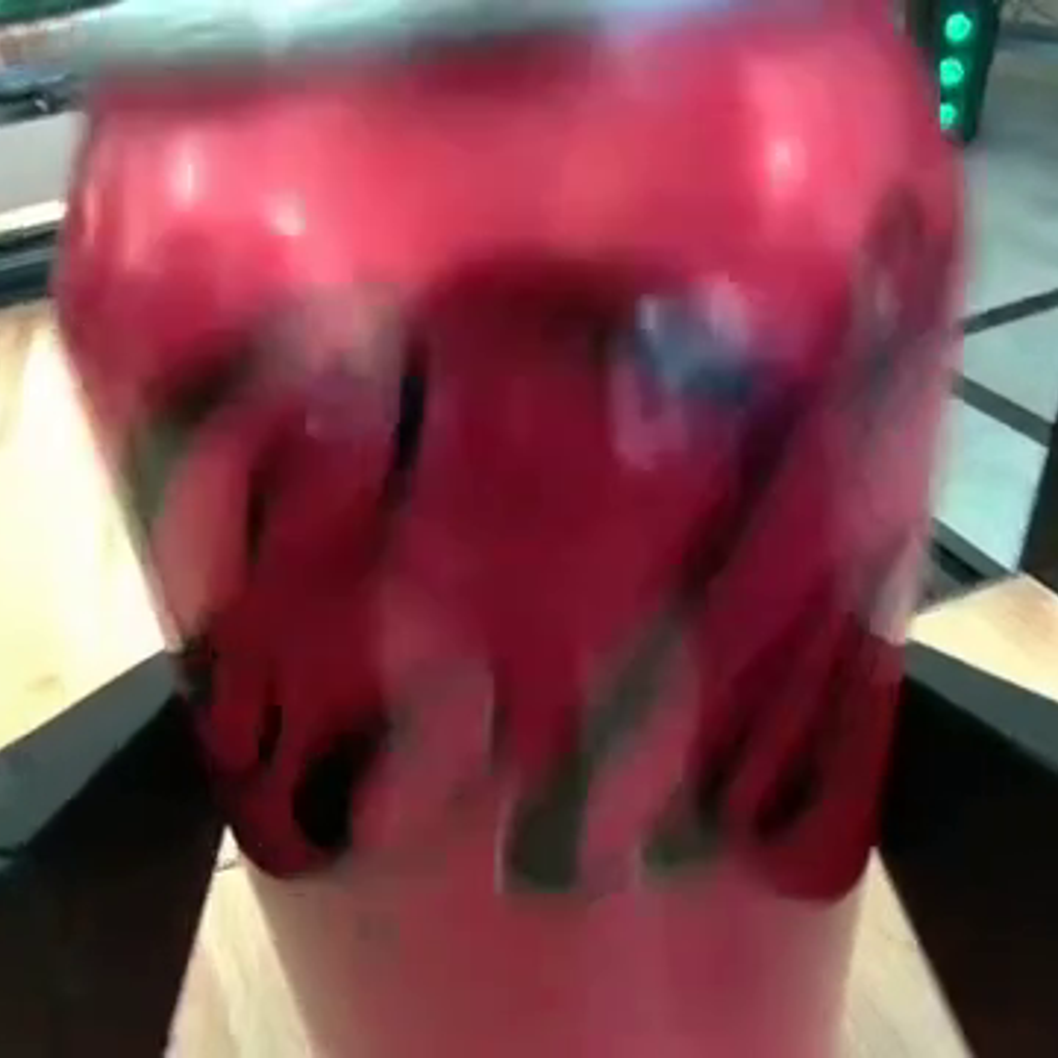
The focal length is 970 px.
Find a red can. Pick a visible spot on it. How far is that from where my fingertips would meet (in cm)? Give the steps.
Where the fingertips would meet: pixel (540, 694), depth: about 10.9 cm
Red can: pixel (509, 283), depth: about 5.7 cm
Ahead = object depth - fingertip depth = 5.7 - 10.9 = -5.2 cm
Right of the fingertips: about -0.7 cm
Down from the fingertips: about -3.3 cm
Distance = sqrt(ahead^2 + right^2 + down^2) = sqrt((-5.2)^2 + (-0.7)^2 + (-3.3)^2) = 6.2 cm
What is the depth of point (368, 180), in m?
0.058
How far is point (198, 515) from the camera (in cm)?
6.7
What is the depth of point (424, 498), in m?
0.062
